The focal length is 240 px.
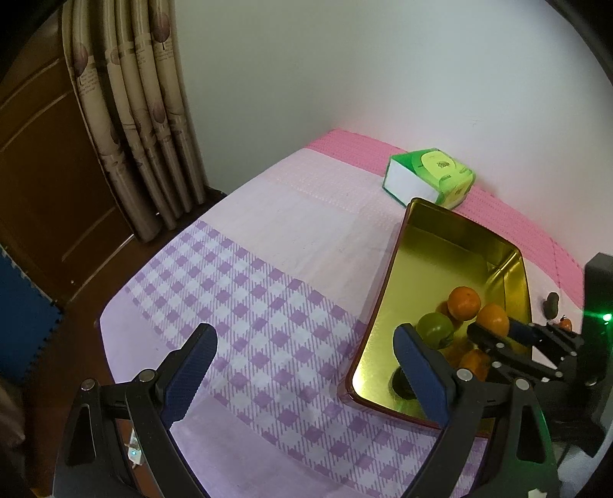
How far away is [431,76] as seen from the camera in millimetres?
294

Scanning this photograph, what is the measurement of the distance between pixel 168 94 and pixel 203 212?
58.8 centimetres

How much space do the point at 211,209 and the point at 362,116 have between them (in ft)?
1.26

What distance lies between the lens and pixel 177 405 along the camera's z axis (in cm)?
6.4

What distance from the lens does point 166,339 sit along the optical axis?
0.20 metres

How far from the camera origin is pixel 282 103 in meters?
0.53

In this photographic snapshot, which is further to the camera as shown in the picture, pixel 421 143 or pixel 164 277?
pixel 421 143

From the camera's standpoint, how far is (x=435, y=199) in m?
0.27

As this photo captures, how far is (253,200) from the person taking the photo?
32.2 cm

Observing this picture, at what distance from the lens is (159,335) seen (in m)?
0.20

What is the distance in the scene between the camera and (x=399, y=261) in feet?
0.85

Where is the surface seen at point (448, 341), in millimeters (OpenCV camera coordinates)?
(127, 73, 174)

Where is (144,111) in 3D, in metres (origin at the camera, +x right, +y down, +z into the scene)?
(-0.589, -0.546, 0.589)

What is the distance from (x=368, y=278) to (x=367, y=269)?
12mm

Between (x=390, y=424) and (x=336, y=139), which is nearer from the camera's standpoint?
(x=390, y=424)

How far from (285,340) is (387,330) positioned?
0.10 metres

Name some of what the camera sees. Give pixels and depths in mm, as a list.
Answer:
- desk [267, 245]: 271 mm

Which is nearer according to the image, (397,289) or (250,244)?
(397,289)
